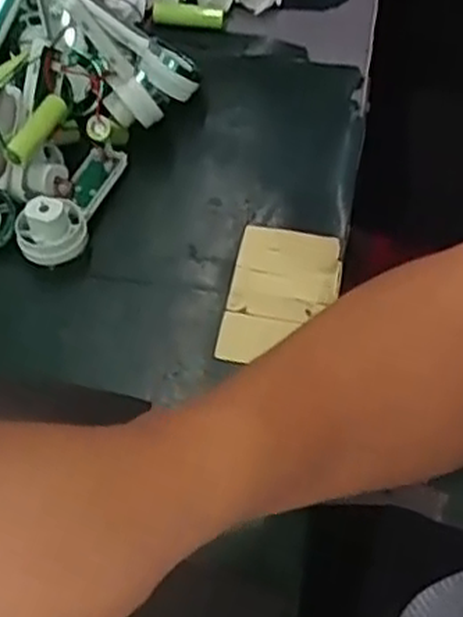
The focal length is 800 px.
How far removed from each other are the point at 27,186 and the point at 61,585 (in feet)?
0.960

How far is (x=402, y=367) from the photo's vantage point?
0.321 metres

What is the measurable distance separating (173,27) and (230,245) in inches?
7.40

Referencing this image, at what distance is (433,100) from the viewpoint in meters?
0.856

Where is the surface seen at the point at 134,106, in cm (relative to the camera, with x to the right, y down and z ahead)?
(-5.8, -12.0, 48.2)

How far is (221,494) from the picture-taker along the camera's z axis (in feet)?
0.847

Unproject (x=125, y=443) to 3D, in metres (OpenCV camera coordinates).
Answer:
(-0.034, 0.043, 0.252)

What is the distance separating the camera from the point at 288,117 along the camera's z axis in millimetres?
535

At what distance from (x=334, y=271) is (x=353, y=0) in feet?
0.761

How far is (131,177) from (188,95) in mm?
66

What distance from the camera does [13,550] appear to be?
0.730 ft

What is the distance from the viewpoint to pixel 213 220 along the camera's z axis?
48.7 centimetres

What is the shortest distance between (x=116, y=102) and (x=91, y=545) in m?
0.317

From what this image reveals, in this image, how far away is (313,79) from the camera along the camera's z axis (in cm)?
54.9

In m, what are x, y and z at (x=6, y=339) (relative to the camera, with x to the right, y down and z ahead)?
(-0.138, 0.019, 0.483)

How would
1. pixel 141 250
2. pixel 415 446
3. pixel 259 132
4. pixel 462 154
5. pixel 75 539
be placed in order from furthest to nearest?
pixel 462 154
pixel 259 132
pixel 141 250
pixel 415 446
pixel 75 539

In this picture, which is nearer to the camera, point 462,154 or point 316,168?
point 316,168

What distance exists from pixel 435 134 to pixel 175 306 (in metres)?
0.537

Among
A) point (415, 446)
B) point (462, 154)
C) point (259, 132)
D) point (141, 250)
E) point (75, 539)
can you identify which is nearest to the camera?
point (75, 539)

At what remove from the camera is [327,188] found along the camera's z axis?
0.495 m

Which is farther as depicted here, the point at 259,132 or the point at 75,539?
the point at 259,132

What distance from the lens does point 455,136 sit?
87.3 centimetres

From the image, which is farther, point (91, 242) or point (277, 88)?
point (277, 88)
